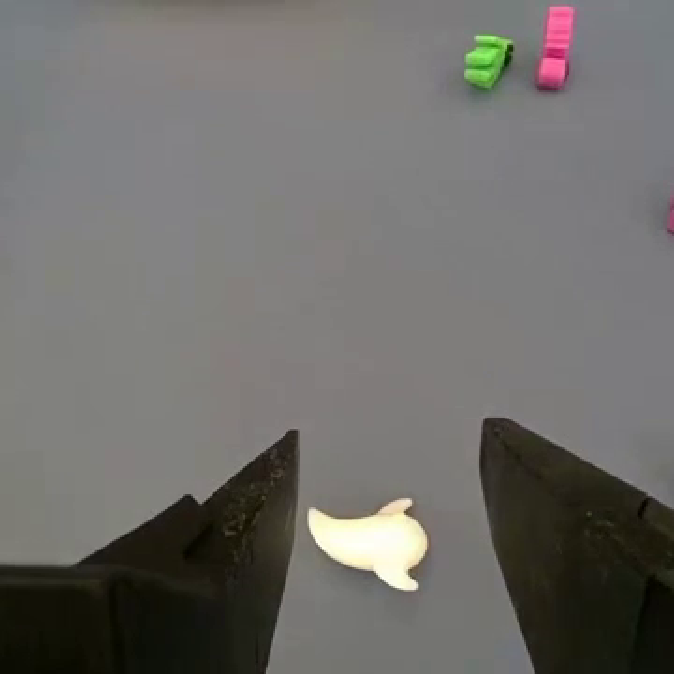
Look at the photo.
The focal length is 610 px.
### Across the image, toward the ghost, which way does the green toy need to go? Left or right?
left

### Would the gripper's fingertips stop short of the green toy on a forward move of 9 cm?
yes

### Which vertical direction in the image takes the gripper away from the ghost, down or up?
up

### Can you tell whether the ghost is farther from the camera or closer to it than the green toy?
closer

